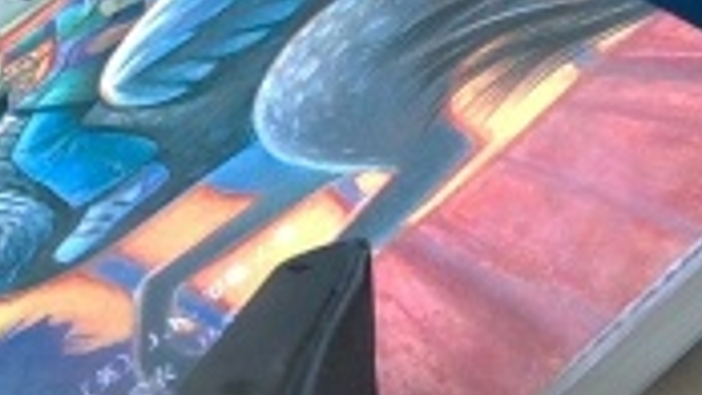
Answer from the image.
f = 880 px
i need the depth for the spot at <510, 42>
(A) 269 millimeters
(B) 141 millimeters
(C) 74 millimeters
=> B
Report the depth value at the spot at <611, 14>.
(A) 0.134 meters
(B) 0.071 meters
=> A
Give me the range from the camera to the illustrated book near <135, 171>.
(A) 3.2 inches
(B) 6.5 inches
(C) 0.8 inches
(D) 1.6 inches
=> B
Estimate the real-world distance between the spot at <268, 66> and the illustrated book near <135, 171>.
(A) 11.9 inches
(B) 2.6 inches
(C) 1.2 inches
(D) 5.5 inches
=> C
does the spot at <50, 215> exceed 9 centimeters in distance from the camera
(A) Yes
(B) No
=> A
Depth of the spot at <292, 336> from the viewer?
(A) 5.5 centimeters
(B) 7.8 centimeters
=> B
